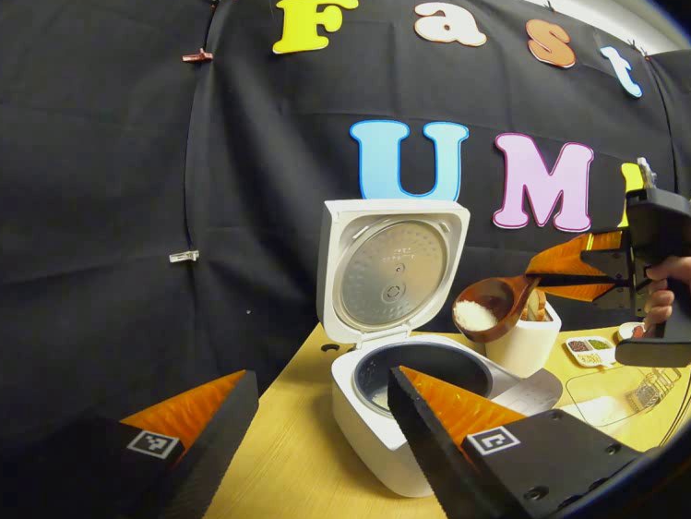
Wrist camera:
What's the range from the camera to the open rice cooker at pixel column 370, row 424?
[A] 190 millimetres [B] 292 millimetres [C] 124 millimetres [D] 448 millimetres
[B] 292 millimetres

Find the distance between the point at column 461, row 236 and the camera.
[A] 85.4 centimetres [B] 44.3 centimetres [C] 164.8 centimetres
[B] 44.3 centimetres

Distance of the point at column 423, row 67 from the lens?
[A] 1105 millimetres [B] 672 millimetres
[B] 672 millimetres

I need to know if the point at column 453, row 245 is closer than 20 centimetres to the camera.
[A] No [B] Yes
[A] No

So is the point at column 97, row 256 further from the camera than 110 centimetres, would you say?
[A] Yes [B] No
[B] No

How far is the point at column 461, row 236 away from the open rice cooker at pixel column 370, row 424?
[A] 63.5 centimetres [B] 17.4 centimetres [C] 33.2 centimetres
[C] 33.2 centimetres

